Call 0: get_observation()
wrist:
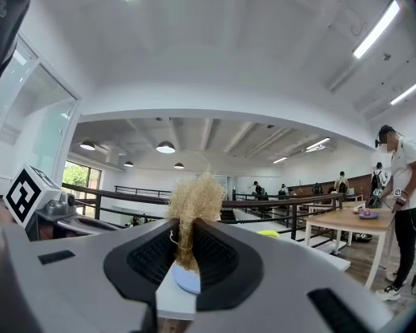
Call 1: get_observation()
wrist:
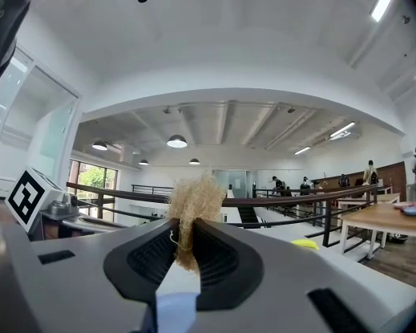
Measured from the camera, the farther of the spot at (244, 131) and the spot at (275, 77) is the spot at (244, 131).
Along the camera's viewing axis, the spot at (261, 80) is 4.2ft out.
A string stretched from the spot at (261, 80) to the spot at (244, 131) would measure 14.8ft.
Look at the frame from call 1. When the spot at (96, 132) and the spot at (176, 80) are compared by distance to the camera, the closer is the spot at (176, 80).
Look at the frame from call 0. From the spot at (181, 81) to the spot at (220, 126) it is 11.5ft.
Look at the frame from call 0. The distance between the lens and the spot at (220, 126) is 16.5ft.
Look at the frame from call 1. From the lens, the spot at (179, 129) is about 16.9ft away.
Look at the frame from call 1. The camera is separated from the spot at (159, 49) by 4.7ft.
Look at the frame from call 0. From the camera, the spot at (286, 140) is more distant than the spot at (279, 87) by 11.1ft.
